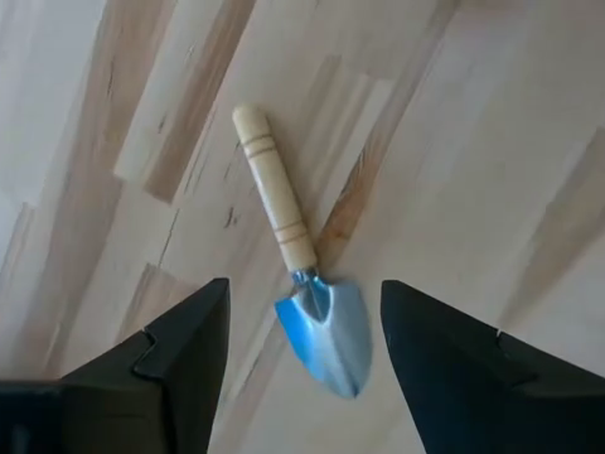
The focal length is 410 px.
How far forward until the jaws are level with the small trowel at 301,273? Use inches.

4.1 in

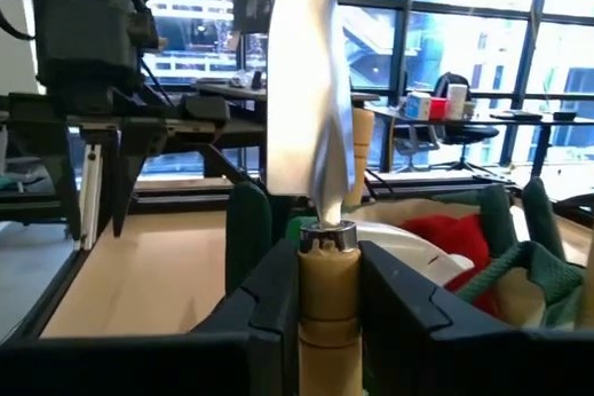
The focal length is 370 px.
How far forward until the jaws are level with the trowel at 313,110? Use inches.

0.2 in

